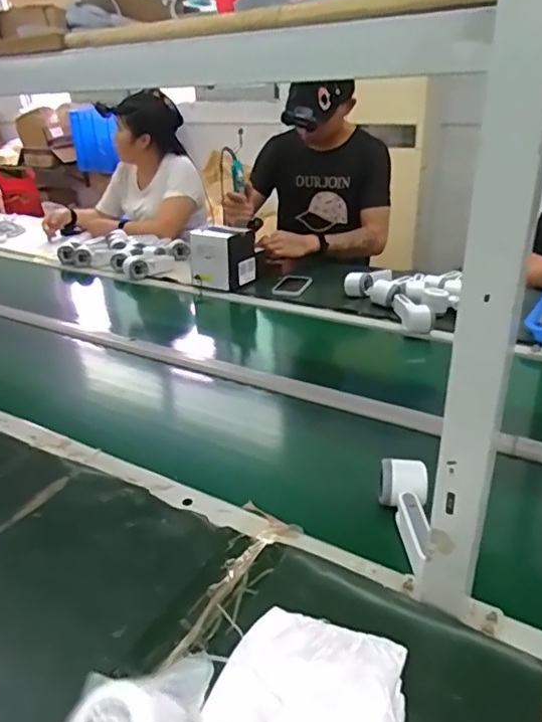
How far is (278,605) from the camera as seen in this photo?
551 millimetres

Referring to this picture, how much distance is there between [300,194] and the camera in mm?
1784

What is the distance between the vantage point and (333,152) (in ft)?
5.725

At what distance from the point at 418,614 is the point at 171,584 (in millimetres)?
256

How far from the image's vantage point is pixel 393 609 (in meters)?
0.554

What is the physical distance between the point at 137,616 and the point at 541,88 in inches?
22.36

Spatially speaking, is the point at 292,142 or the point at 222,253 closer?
the point at 222,253

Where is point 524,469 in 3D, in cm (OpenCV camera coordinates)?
(46.0, 19.6, 105.0)

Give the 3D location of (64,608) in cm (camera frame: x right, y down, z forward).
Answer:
(-21.5, 25.8, 58.4)

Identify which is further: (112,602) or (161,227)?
(161,227)

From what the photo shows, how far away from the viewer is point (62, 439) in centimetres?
86.1

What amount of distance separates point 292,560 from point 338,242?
48.12 inches

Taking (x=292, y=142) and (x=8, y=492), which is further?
(x=292, y=142)

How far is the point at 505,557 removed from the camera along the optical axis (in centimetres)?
103.7

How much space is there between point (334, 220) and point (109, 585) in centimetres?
140.9

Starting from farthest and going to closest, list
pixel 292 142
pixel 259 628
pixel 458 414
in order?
pixel 292 142 > pixel 259 628 > pixel 458 414

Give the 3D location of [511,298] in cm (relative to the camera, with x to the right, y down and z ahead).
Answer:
(17.4, -4.6, 42.1)

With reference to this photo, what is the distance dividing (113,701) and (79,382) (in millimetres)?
2024

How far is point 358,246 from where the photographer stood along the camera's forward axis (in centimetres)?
169.4

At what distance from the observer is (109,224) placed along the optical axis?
6.517ft

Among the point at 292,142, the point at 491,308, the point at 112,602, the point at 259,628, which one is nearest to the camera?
the point at 491,308

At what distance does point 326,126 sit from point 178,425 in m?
1.349

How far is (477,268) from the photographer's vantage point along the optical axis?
0.423 meters
